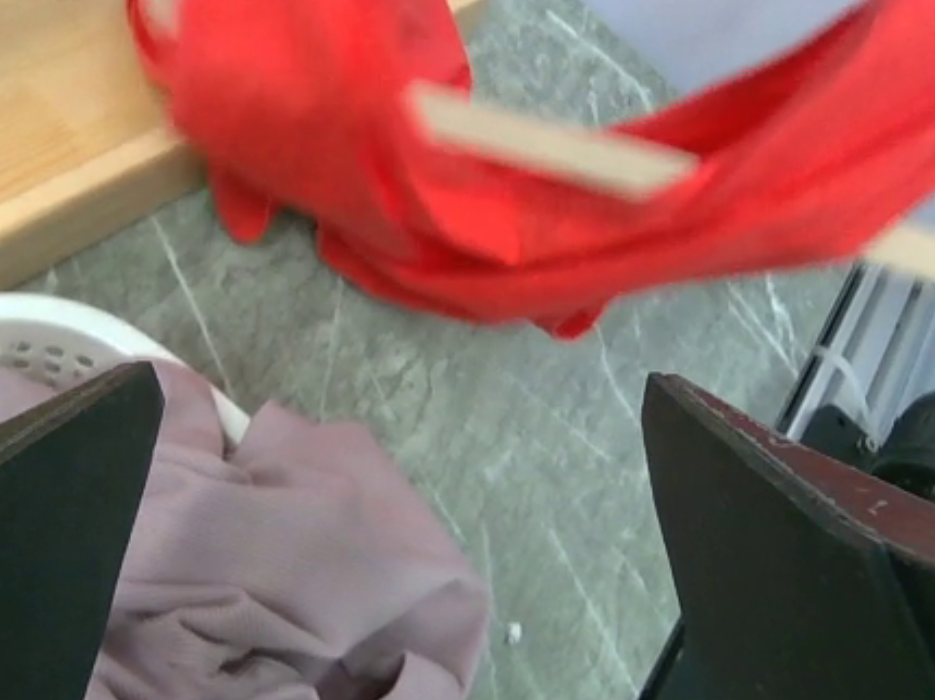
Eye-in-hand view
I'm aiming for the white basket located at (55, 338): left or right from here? left
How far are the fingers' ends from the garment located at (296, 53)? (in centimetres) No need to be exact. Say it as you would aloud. twenty-two centimetres
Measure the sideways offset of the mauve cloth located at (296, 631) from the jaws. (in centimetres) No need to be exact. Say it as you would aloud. left three centimetres
